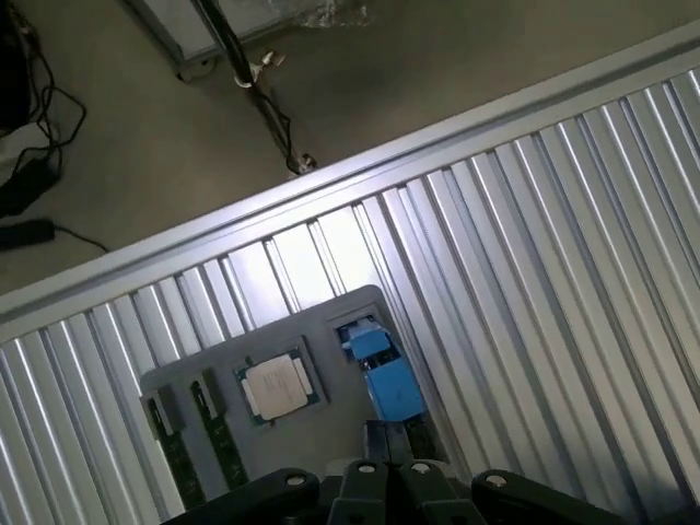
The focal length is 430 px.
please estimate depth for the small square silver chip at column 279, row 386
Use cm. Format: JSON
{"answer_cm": 32.4}
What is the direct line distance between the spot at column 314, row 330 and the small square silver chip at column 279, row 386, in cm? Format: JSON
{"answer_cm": 5.0}
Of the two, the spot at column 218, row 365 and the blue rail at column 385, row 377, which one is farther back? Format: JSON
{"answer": "spot at column 218, row 365"}
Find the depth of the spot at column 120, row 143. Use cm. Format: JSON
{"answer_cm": 120.8}
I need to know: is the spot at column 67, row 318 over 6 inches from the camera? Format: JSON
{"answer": true}
